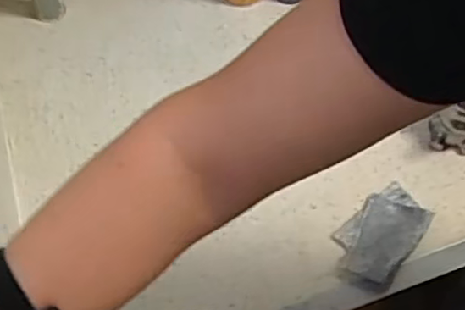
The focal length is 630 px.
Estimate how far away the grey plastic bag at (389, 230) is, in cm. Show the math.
Opposite edges: (409, 194), (341, 275)
Physical size ~ 11.3 cm
Size in the image = sqrt((409 - 341)**2 + (275 - 194)**2) = 106 px
Depth = focal length * physical size / size in the image = 630 * 11.3 / 106 = 67.2 cm
